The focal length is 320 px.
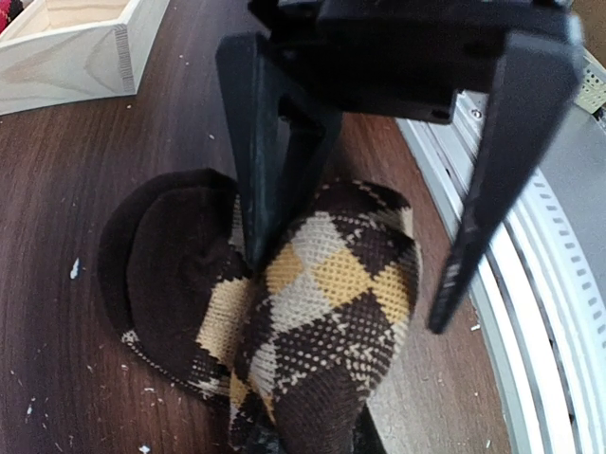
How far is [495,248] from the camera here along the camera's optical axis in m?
0.161

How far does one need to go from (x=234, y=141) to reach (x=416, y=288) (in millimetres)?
69

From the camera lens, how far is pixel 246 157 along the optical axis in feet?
0.309

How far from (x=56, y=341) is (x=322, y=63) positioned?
0.460ft

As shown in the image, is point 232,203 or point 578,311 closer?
point 232,203

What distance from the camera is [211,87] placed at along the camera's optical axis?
0.173 metres

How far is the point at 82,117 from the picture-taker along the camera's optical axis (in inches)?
5.65

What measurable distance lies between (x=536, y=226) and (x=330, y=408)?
20.0 cm

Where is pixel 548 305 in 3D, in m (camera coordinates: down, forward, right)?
(0.047, 0.150, 0.149)

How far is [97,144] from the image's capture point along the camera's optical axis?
0.447 ft

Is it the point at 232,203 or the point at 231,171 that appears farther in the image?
the point at 231,171

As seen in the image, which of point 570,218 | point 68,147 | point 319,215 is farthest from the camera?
point 570,218

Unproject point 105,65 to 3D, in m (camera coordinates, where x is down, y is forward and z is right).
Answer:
(-0.090, 0.139, -0.110)

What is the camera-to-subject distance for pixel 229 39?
88mm

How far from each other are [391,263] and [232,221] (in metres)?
0.062

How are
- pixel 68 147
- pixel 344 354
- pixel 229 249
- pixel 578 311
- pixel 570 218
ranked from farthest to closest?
pixel 570 218 → pixel 578 311 → pixel 68 147 → pixel 229 249 → pixel 344 354

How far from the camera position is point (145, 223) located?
101 mm

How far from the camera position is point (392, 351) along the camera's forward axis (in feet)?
0.241

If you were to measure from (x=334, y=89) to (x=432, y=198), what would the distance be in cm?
8.8

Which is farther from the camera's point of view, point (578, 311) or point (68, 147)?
point (578, 311)

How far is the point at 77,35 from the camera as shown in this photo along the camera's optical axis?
0.118 meters

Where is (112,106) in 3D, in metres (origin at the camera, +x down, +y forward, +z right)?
(-0.069, 0.151, -0.108)
